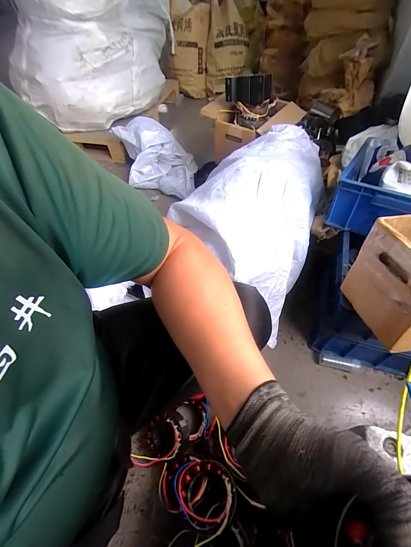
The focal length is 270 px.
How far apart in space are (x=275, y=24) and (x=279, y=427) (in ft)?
7.474

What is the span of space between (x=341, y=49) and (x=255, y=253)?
1.394 metres

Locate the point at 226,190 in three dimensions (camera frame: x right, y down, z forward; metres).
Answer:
(0.055, -0.216, 0.692)

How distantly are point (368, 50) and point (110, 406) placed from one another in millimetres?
1827

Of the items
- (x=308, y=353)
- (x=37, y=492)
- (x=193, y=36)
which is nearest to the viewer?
(x=37, y=492)

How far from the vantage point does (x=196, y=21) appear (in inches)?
65.05

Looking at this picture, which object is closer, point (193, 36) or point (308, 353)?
point (308, 353)

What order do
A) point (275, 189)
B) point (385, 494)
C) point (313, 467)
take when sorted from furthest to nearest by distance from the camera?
point (275, 189), point (313, 467), point (385, 494)

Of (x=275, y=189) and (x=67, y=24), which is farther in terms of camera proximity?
(x=67, y=24)

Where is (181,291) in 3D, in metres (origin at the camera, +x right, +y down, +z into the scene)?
(-0.028, 0.022, 0.312)

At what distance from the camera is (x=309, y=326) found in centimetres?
87.7

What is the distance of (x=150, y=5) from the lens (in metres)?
1.477

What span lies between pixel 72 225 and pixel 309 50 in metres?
2.048

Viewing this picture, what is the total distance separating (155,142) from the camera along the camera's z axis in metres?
1.317

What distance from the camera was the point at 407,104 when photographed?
70.7 centimetres

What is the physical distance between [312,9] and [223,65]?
1.838 feet

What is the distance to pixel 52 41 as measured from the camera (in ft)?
4.112

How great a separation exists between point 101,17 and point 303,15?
1.144 metres

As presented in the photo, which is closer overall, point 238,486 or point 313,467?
point 313,467

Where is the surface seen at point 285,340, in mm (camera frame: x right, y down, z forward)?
(263, 222, 880)

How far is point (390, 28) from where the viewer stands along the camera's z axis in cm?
141.0

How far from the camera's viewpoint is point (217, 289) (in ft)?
1.033

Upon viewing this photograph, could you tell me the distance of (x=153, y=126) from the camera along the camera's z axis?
51.99 inches
